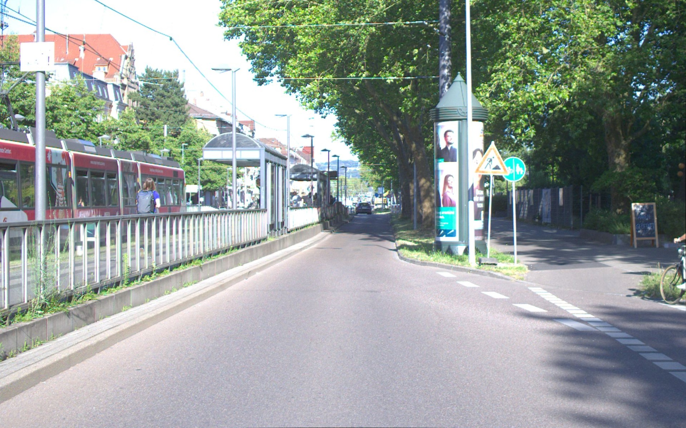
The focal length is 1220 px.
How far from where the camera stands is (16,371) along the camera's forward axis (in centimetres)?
1076

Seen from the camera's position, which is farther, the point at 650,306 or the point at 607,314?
the point at 650,306

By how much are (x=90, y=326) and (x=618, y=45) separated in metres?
34.3

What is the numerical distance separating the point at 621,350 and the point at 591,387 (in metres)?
3.00

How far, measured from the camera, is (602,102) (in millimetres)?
44815

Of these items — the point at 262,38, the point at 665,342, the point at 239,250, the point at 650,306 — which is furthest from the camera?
the point at 262,38

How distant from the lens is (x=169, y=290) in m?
18.0

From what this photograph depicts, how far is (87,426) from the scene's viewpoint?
8965 mm

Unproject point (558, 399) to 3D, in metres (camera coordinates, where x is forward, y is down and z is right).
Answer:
(10.33, 1.59, 1.84)

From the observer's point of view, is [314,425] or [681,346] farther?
[681,346]

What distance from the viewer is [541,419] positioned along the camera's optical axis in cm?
938

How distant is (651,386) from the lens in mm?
11123

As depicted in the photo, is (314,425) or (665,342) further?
(665,342)

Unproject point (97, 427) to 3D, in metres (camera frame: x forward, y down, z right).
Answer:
(8.89, 1.57, -1.77)

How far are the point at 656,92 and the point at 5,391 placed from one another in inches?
1470

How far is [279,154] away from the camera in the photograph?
3672 centimetres

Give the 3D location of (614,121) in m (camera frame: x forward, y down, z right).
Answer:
(43.75, -3.13, 9.79)

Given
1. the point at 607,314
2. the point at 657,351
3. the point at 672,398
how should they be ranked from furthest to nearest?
the point at 607,314
the point at 657,351
the point at 672,398

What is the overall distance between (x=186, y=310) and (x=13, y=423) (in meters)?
8.45

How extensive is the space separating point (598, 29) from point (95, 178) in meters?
16.1

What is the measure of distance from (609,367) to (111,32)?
3334cm

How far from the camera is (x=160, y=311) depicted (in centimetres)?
1699

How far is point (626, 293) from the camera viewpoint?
23221mm
